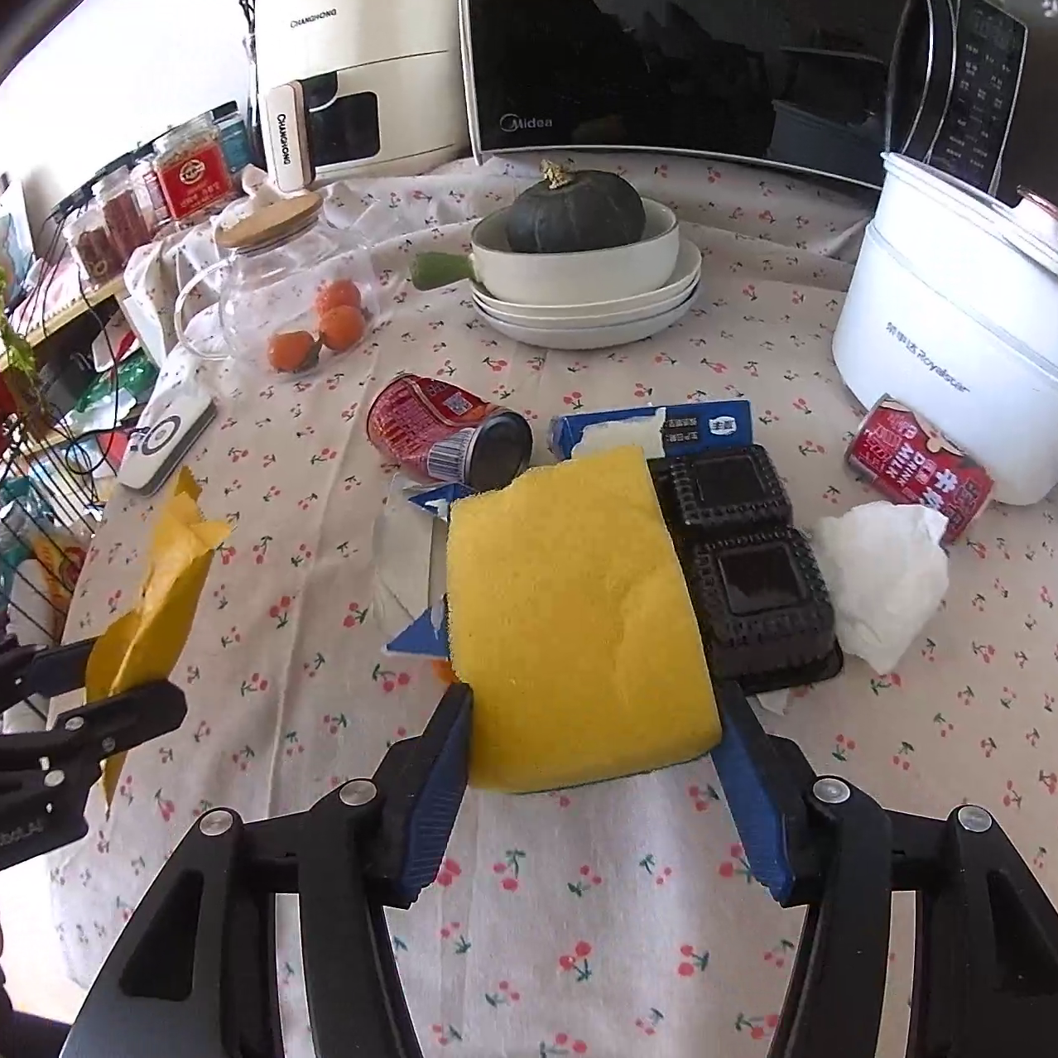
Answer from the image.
Suppose a robot must pull the white electric pot seen at (x=971, y=315), not push it, so it lines up with the image centre. Which side of the white electric pot seen at (x=971, y=315) should the gripper hold, right or left?
Options: right | left
left
For the dark squash and the yellow sponge to be equally far from the camera by moving only the yellow sponge, should the yellow sponge go away from the camera or toward the camera?
Options: toward the camera | away from the camera
away from the camera
If this photo were rotated 90 degrees counterclockwise, would the white electric pot seen at (x=971, y=315) end up nearer the bottom or top?
Options: top | bottom
top
